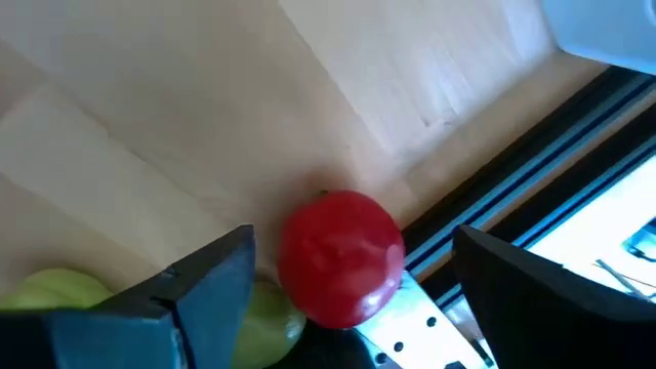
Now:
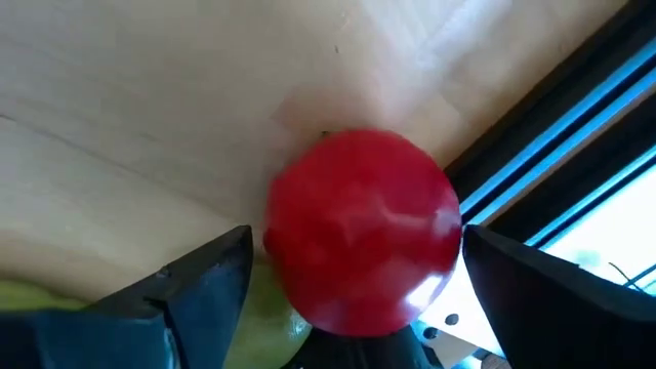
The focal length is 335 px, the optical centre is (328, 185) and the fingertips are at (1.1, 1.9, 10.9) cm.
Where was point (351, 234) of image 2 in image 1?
[338, 251]
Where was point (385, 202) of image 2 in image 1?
[362, 235]
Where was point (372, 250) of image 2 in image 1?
[351, 262]
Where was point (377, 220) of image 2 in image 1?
[356, 245]
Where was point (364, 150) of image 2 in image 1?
[351, 202]
